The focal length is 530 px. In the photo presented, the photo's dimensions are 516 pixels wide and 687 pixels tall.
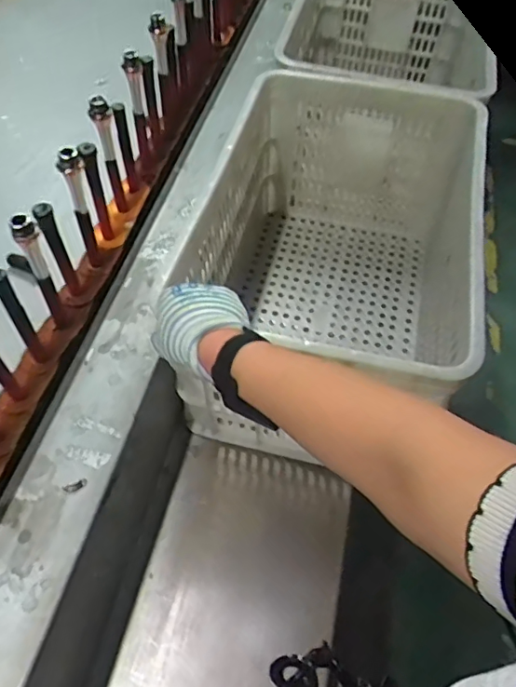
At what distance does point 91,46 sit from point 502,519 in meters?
1.35

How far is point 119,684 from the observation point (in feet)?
2.10

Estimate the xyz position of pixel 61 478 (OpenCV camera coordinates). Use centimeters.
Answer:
(-21.5, 14.8, 58.5)

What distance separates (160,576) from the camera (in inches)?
27.69

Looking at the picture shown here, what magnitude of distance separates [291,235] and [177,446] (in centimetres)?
57.4

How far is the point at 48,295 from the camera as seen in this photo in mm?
631

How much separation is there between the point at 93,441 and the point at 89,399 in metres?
0.06

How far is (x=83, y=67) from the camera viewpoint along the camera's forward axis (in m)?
1.17

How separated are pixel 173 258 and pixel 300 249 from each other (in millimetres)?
550

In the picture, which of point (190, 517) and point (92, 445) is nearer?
point (92, 445)

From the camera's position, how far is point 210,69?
1.11 metres

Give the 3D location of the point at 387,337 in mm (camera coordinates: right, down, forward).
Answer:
(241, -11, 997)

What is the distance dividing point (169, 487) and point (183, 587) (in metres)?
0.14

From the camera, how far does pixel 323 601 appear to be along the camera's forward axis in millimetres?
719

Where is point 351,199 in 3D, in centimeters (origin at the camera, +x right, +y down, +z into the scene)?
(20.7, -31.8, 117.7)

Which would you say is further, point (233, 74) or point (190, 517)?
point (233, 74)

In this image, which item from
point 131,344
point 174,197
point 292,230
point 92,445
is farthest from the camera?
point 292,230

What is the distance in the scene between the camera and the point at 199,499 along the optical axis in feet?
2.56

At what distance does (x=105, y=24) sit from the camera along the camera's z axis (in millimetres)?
1315

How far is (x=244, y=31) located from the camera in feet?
4.49

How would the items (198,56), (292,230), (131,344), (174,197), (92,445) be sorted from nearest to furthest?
(92,445), (131,344), (174,197), (198,56), (292,230)

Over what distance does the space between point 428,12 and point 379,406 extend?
4.857 ft
